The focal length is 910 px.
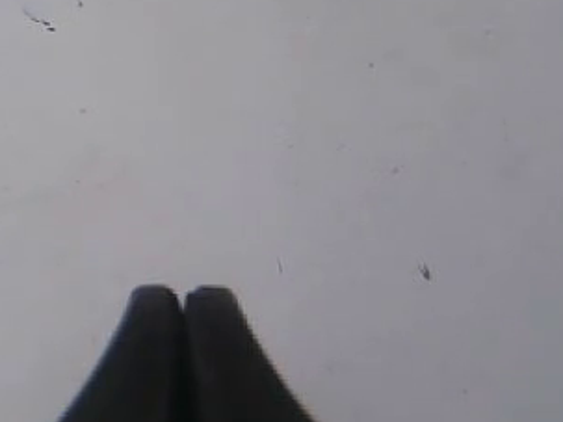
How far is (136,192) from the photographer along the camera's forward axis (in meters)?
0.263

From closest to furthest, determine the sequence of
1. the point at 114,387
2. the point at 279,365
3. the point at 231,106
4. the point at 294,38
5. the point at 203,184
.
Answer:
the point at 114,387
the point at 279,365
the point at 203,184
the point at 231,106
the point at 294,38

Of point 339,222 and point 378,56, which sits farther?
point 378,56

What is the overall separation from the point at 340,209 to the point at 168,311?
167 millimetres

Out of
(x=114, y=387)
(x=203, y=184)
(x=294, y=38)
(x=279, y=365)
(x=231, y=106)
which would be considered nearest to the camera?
(x=114, y=387)

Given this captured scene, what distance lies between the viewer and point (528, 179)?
0.959ft

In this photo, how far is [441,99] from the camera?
1.008 feet

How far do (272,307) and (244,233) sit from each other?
0.024 meters

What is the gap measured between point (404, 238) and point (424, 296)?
19 millimetres

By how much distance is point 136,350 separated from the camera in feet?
0.319

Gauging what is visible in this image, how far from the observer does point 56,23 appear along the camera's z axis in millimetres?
300

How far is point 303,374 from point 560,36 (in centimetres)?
17.1

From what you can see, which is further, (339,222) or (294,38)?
(294,38)

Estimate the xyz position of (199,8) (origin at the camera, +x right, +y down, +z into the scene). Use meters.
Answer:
(-0.028, -0.071, 0.317)

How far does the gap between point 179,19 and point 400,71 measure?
7.7 centimetres

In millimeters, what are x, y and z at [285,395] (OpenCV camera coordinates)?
(0, 17, 91)

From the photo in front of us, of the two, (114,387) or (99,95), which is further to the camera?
(99,95)

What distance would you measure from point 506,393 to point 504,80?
0.116 metres

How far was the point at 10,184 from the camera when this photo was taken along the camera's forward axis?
25.7 cm

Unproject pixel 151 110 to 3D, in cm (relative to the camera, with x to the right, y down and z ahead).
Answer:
(-4.1, -3.1, 28.3)

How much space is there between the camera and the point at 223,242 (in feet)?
0.845

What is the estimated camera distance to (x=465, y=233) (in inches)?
10.82

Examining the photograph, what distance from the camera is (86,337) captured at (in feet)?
0.765
